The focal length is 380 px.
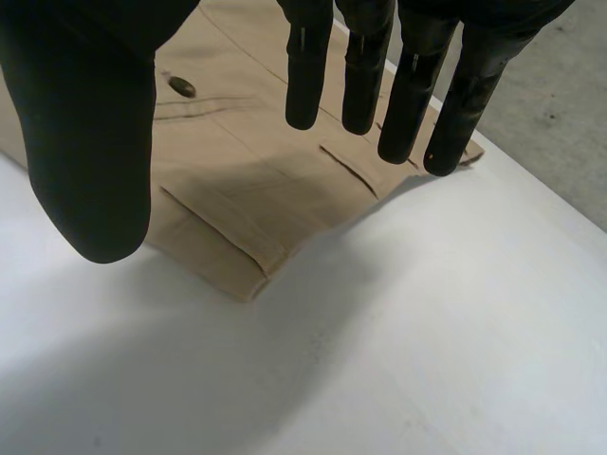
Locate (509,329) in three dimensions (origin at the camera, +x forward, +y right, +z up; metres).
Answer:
(0.218, 0.123, -0.062)

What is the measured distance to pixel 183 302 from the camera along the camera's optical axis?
0.140 meters

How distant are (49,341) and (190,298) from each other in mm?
46

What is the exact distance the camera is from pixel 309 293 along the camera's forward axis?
170 mm

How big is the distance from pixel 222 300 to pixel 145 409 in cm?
4.7

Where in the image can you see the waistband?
[238,180]

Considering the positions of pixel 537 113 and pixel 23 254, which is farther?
pixel 537 113

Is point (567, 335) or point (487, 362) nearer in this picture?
point (487, 362)

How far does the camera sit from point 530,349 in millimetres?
214

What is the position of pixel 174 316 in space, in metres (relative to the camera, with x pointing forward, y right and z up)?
(0.135, -0.045, -0.033)

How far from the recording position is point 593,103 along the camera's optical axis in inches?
20.06

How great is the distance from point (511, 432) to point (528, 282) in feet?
0.449

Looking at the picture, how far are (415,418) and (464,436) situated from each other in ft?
0.079

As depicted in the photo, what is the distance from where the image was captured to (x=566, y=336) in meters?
0.242

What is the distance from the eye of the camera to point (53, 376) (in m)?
0.109

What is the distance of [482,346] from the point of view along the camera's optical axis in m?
0.195

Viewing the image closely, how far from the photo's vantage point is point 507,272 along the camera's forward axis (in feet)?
0.864

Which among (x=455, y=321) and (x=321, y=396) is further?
(x=455, y=321)
